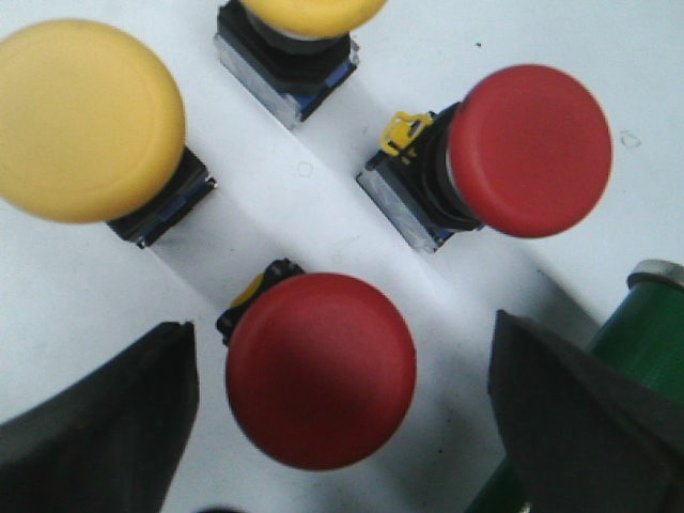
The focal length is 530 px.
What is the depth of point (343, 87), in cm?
18.7
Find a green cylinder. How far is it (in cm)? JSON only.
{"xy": [641, 342], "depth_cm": 12.8}
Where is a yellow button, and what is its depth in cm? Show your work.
Position in the image: (87, 121)
Opposite edges: (92, 21), (92, 221)
Size in pixels = 221 - 21 = 200 px
Real size ≈ 3.7 cm
Distance from the camera = focal length · real size / size in pixels = 530 · 3.7 / 200 = 9.8 cm
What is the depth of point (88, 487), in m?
0.07
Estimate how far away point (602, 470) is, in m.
0.08
